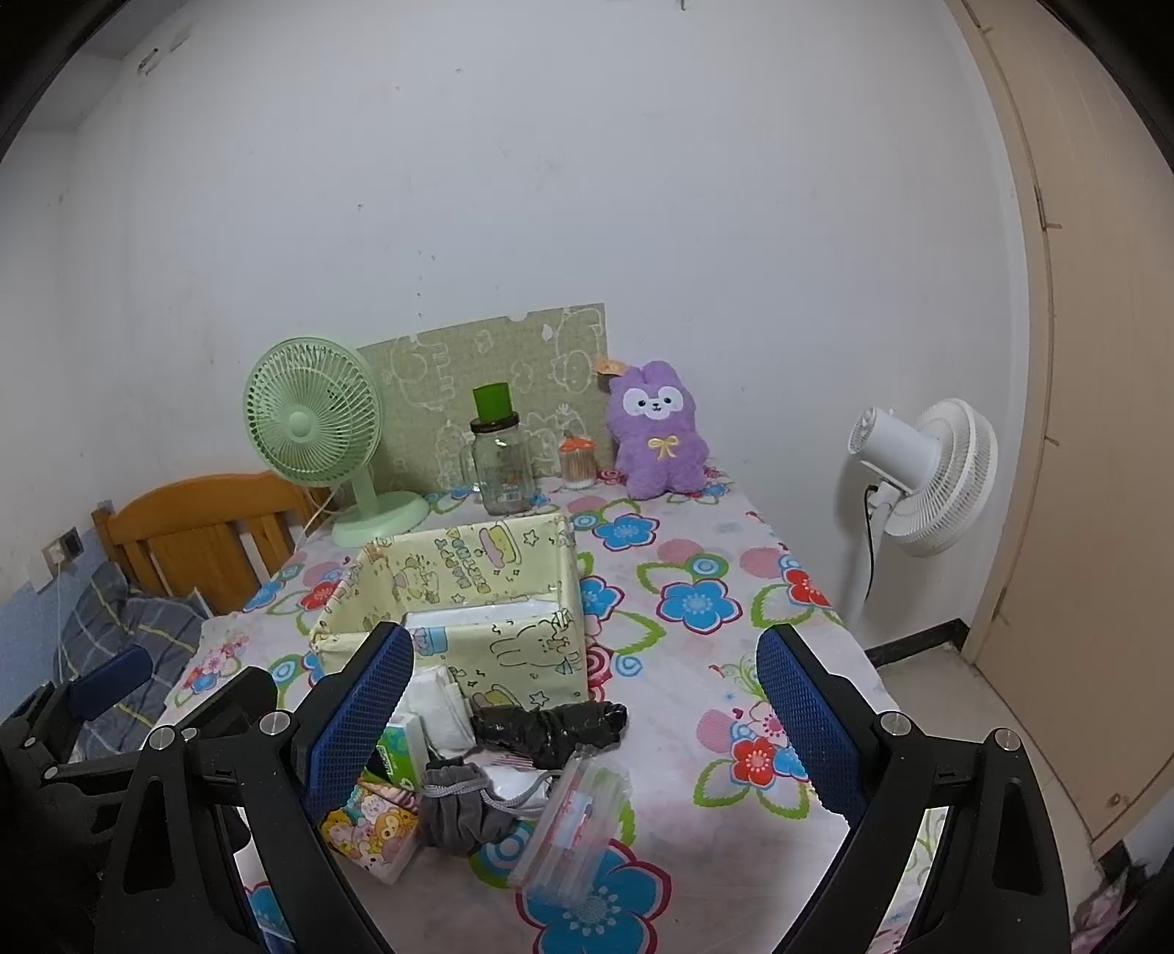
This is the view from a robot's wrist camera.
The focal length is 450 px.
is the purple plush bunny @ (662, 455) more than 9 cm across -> yes
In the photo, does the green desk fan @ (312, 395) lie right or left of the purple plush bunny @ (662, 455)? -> left
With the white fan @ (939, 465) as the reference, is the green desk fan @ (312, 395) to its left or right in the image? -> left
